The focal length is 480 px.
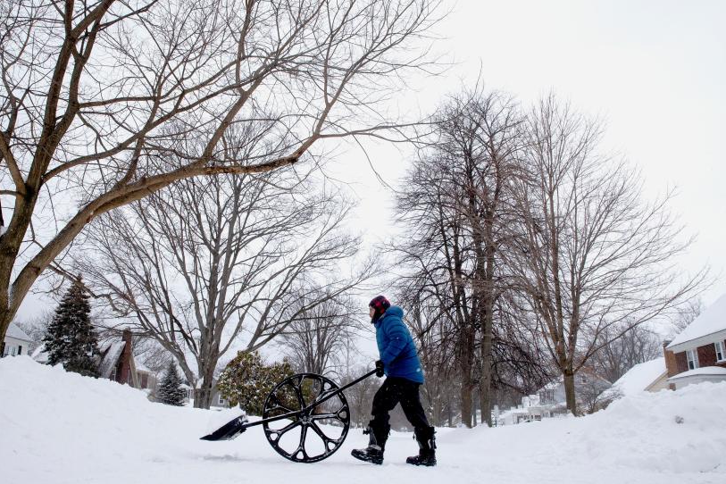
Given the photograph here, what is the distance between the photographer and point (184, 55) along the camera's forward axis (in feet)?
23.6

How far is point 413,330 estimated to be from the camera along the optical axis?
20.0 metres

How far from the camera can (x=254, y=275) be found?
60.4ft

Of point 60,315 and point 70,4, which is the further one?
point 60,315

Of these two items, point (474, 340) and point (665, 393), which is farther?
point (474, 340)

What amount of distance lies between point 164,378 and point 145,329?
3156cm

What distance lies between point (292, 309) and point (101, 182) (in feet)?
40.3

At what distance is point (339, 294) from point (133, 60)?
1222 cm

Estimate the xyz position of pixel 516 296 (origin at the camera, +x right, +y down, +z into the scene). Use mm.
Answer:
(5307, 1903, 16826)

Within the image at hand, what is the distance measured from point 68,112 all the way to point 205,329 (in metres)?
11.7

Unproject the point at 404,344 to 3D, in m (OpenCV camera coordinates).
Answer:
(0.48, 1.18, 5.56)

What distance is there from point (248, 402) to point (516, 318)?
9792mm

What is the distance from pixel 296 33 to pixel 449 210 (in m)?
12.7

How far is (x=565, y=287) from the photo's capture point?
13.0 meters

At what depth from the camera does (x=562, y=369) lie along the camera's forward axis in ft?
42.6

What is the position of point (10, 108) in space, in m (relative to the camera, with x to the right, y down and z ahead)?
(-5.72, -2.17, 7.50)

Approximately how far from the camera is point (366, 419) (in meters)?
56.1

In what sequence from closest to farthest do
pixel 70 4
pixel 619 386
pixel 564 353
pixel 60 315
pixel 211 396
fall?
pixel 70 4 < pixel 564 353 < pixel 211 396 < pixel 60 315 < pixel 619 386

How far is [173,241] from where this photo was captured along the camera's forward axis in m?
17.0

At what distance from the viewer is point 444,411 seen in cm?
6709

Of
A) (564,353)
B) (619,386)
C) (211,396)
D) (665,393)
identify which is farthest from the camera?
(619,386)

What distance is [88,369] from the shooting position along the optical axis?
32.1m

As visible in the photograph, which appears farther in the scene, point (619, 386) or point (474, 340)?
point (619, 386)
